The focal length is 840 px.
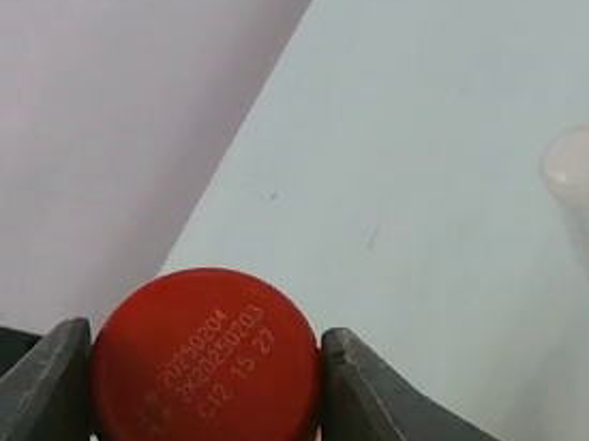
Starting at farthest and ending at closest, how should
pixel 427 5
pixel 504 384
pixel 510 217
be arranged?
pixel 427 5, pixel 510 217, pixel 504 384

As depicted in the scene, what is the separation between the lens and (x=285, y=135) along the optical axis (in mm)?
859

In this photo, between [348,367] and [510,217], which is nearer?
[348,367]

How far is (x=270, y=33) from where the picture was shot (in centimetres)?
100.0

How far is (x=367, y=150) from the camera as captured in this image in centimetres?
77.3

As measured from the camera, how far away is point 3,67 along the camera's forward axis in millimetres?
788

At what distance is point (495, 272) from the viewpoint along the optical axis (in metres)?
0.624

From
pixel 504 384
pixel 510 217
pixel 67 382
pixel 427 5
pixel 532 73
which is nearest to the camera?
pixel 67 382

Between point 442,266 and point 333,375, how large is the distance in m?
0.536

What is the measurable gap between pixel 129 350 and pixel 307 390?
29mm

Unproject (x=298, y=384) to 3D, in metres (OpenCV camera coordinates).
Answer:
(0.000, 0.026, 0.133)

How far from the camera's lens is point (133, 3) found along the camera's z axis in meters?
0.870

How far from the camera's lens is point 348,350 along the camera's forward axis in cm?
12.9

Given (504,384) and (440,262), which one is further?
(440,262)

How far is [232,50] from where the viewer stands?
0.966 m

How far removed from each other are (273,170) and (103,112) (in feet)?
0.624

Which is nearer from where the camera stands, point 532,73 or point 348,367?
point 348,367

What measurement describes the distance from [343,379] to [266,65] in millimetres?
909

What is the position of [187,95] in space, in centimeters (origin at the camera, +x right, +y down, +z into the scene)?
(-12.1, -14.0, 93.6)

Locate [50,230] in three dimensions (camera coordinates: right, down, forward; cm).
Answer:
(-25.4, 1.0, 85.3)

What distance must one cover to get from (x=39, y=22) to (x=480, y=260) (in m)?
0.476

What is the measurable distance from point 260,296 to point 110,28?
77.3cm

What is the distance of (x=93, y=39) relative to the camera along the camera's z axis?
84.7 centimetres
